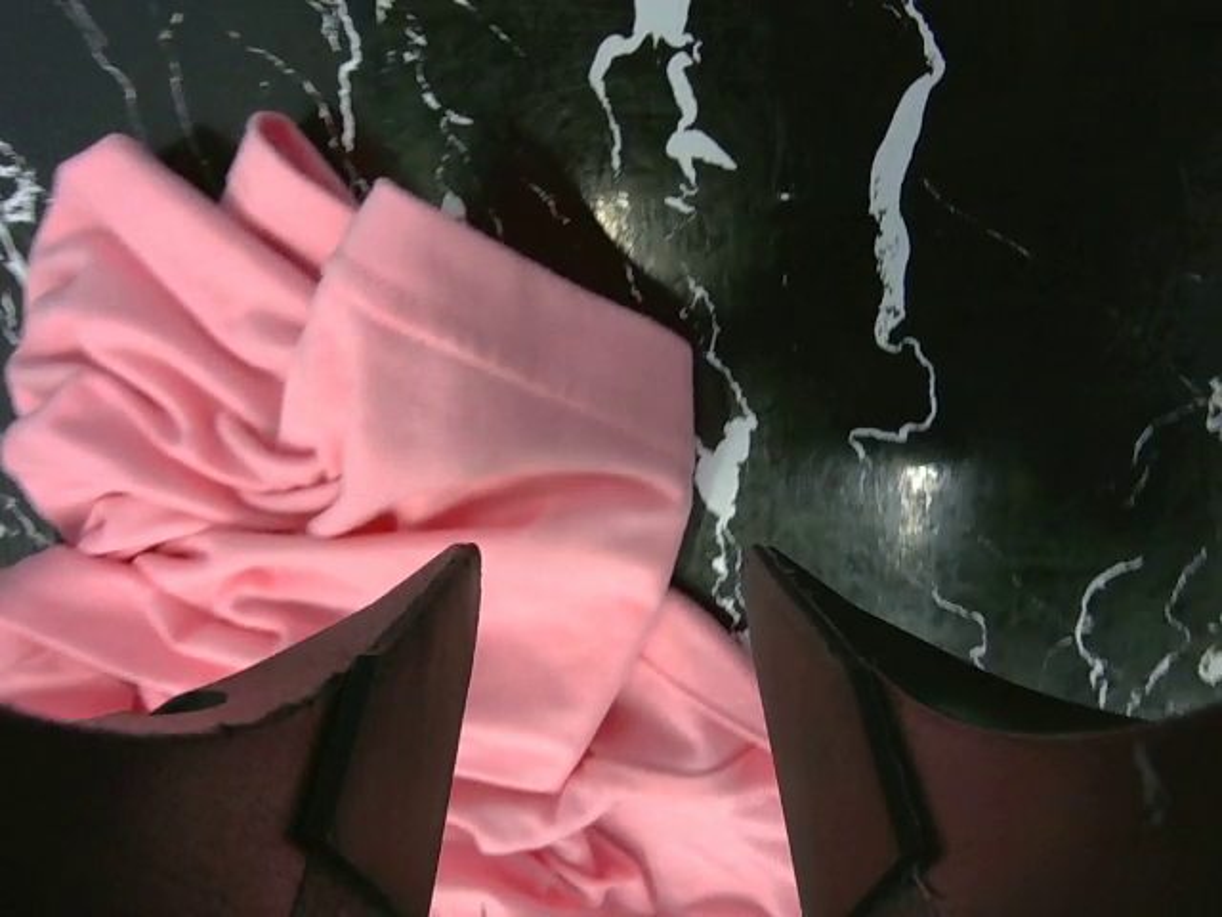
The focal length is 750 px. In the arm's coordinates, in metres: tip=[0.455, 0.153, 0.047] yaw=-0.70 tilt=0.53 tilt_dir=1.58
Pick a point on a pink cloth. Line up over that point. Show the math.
Pink cloth: pixel (287, 390)
Spot straight below the gripper: (647, 508)
Offset right in the image ≈ -0.083 m
Offset up in the image ≈ 0.023 m
Image right, in the arm's axes = (cos(yaw), sin(yaw)) = (cos(-0.70), sin(-0.70)) = (0.765, -0.644)
Image up, in the arm's axes = (-sin(yaw), cos(yaw)) = (0.644, 0.765)
Move = offset right × image right + offset up × image up = -0.083 × (0.765, -0.644) + 0.023 × (0.644, 0.765) = (-0.049, 0.071) m
Goal = tip + move = (0.455, 0.153) + (-0.049, 0.071) = (0.406, 0.224) m
Length of the move = √((-0.049)² + 0.071²) = 0.086 m
Lined up already (within 0.02 m)? 0.086 ≥ 0.02, so no
